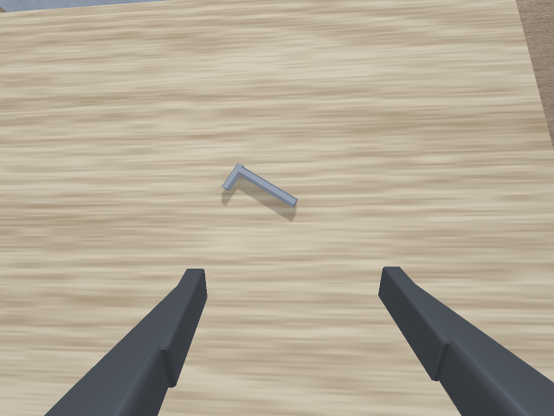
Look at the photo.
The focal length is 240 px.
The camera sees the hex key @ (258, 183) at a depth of 0.164 m.
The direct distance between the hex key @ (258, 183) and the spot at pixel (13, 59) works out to 0.247 m.
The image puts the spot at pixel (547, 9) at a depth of 1.125 m.
